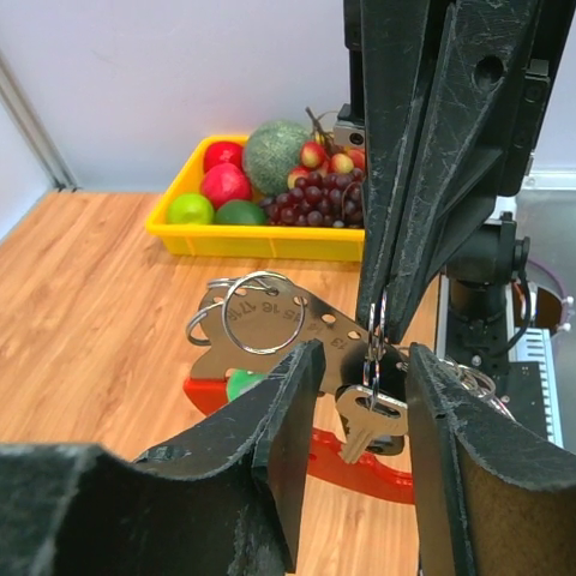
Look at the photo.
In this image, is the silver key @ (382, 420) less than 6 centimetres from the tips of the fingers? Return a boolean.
true
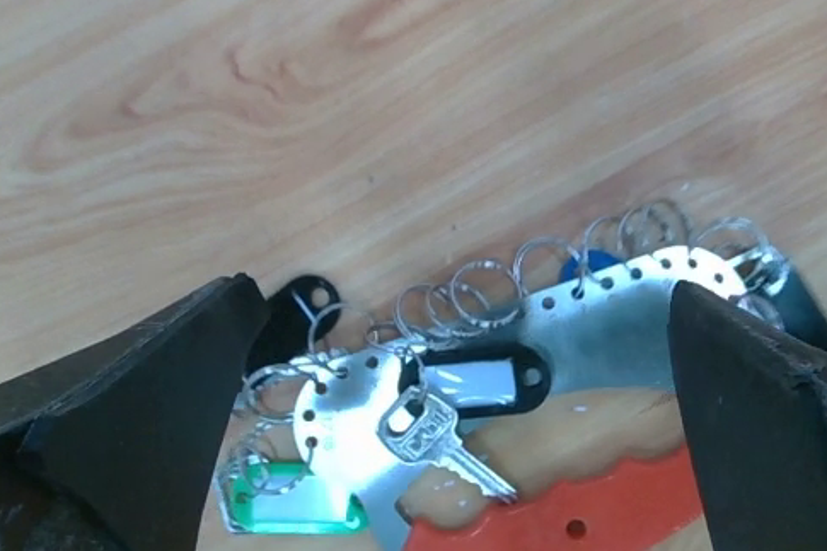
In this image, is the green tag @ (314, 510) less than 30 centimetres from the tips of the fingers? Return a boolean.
true
